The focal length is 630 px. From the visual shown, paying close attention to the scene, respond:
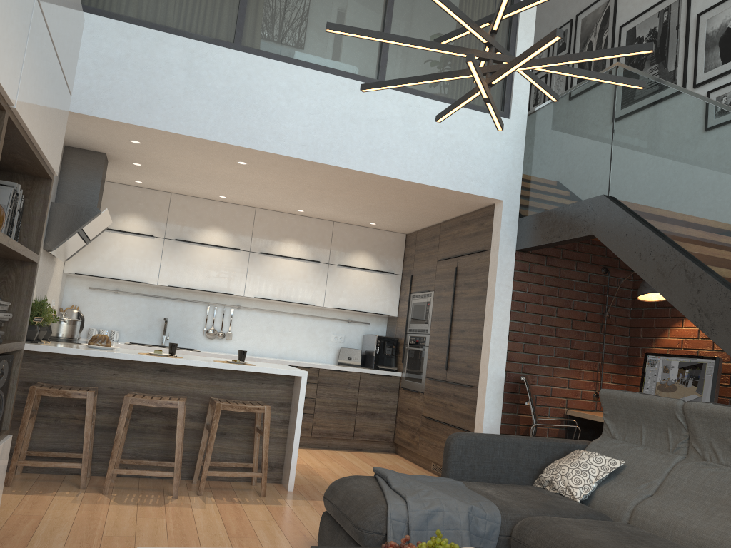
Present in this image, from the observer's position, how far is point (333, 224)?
6939 millimetres

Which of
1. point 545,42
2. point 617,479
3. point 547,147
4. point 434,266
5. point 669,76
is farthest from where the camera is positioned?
point 434,266

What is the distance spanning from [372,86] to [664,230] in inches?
86.9

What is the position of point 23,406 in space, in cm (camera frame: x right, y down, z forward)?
(-226, 88, 420)

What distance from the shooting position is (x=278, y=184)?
219 inches

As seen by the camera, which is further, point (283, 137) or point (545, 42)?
point (283, 137)

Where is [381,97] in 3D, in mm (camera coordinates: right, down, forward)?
(126, -1383, 4954)

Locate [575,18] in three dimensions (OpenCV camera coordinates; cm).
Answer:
(232, -283, 699)

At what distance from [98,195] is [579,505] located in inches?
165

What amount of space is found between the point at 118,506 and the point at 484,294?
10.4 ft

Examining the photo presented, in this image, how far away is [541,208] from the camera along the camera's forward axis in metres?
5.05

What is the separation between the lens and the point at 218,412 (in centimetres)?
419

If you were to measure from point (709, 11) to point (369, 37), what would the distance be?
14.1 feet

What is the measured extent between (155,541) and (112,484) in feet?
3.87

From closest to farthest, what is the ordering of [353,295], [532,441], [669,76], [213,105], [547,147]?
[532,441] < [213,105] < [547,147] < [669,76] < [353,295]

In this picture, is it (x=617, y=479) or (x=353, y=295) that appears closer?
(x=617, y=479)

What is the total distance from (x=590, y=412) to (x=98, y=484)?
12.5 ft

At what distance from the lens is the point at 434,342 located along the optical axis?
20.0ft

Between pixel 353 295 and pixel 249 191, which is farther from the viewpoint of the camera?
pixel 353 295

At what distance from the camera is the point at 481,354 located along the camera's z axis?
5.21 m

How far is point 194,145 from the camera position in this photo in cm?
467

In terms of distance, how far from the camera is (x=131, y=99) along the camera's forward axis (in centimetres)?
435

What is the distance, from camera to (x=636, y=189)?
13.3 feet
